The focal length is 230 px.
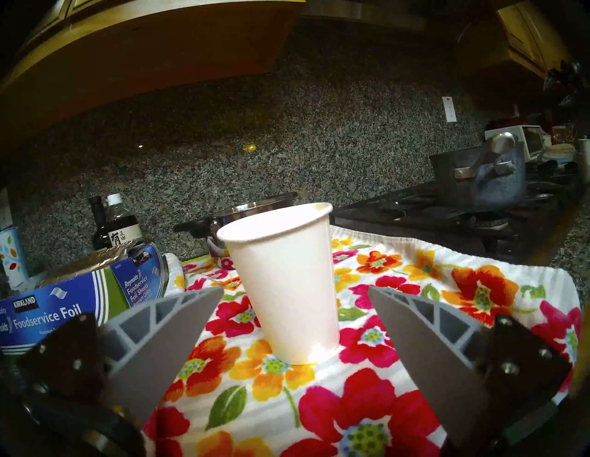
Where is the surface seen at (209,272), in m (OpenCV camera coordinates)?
(-0.165, 0.083, 0.427)

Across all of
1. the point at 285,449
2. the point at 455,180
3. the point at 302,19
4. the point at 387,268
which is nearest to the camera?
the point at 285,449

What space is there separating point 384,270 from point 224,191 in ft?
1.546

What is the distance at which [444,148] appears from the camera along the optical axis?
0.855m

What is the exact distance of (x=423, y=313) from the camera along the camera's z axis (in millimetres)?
81

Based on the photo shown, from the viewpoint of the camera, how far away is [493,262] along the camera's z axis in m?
0.180

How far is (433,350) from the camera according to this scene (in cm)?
6.6

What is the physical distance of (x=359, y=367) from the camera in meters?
0.144

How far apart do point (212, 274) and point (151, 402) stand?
0.364 metres

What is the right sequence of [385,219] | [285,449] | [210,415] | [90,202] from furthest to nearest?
[90,202] → [385,219] → [210,415] → [285,449]

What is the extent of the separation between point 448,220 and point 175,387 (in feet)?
1.307

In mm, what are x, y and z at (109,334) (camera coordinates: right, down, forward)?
(-57, 32, 58)

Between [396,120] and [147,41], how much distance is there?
0.777m

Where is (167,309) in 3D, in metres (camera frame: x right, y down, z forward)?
(-0.051, 0.032, 0.085)

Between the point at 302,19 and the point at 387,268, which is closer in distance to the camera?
the point at 387,268

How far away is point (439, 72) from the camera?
810mm

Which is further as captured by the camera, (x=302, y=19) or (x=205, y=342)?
(x=302, y=19)

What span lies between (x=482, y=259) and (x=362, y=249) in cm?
18.1

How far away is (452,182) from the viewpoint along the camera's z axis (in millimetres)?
321

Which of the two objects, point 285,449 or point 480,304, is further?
point 480,304

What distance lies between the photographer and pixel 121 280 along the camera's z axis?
23.2cm

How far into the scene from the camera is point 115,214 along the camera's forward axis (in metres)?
0.439

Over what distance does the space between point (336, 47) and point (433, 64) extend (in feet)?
1.575
